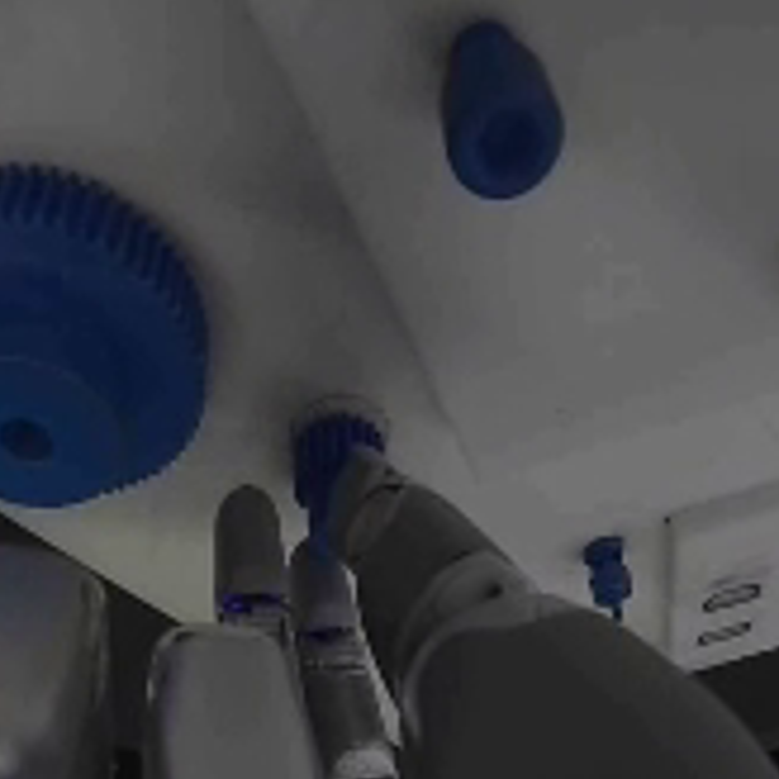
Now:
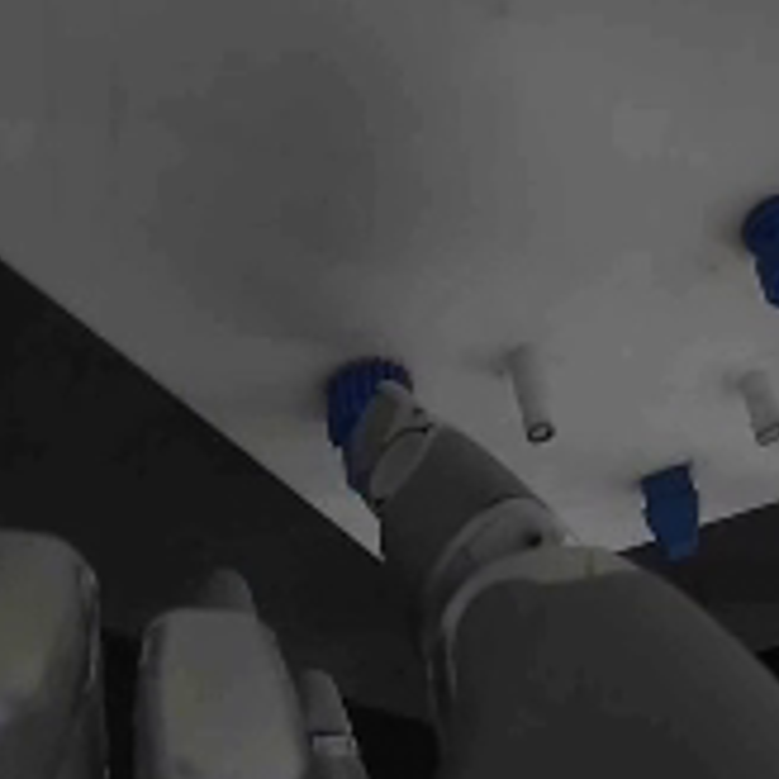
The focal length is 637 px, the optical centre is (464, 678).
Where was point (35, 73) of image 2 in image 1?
[144, 517]
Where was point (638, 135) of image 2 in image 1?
[498, 527]
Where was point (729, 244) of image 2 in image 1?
[574, 562]
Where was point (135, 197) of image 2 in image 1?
[198, 565]
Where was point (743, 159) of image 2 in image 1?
[572, 526]
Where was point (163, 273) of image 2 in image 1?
[212, 594]
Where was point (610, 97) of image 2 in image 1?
[475, 515]
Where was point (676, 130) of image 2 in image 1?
[522, 522]
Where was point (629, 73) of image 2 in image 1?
[485, 505]
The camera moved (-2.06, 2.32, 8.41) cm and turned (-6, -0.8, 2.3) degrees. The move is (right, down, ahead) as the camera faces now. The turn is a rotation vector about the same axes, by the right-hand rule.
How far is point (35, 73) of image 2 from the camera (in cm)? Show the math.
Same point in image 1: (144, 517)
Lens distortion: too large to triangulate
Depth: about 6.2 cm
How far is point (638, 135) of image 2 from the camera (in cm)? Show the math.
Same point in image 1: (498, 527)
Lens distortion: too large to triangulate
Depth: about 9.7 cm
